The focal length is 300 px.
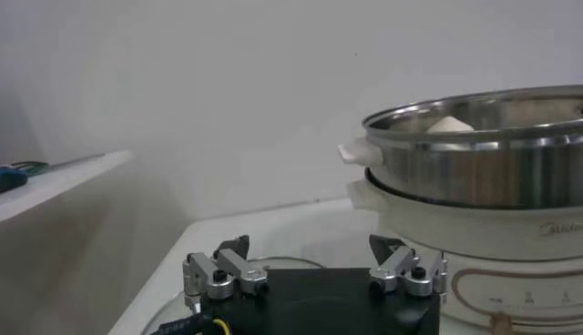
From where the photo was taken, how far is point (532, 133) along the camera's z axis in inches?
9.40

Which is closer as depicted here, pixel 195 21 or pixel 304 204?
pixel 195 21

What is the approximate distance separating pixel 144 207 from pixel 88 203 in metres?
0.138

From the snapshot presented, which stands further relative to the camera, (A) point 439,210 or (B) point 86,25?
(B) point 86,25

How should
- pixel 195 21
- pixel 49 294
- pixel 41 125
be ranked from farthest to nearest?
pixel 49 294 > pixel 41 125 > pixel 195 21

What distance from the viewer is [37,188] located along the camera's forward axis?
404 millimetres

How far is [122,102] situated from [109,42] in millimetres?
126

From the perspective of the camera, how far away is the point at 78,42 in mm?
635

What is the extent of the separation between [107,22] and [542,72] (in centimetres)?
95.0

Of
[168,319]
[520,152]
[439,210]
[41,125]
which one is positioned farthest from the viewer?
[41,125]

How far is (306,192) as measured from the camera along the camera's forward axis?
0.731 meters

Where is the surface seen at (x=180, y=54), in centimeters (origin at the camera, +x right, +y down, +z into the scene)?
(-24.5, -25.1, 64.2)

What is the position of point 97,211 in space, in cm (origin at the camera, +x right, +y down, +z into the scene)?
(-49.2, 10.3, 74.3)

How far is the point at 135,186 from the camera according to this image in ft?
2.378

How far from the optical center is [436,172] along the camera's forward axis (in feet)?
0.939

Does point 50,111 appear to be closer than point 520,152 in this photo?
No

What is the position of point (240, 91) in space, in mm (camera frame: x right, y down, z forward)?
(-121, -175, 664)

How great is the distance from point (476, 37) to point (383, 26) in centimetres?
20.3

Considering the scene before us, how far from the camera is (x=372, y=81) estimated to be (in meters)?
0.658

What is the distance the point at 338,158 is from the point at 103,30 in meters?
0.582

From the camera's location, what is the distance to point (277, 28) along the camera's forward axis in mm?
629

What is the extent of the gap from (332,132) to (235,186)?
264mm

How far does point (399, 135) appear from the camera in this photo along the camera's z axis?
30.7 centimetres
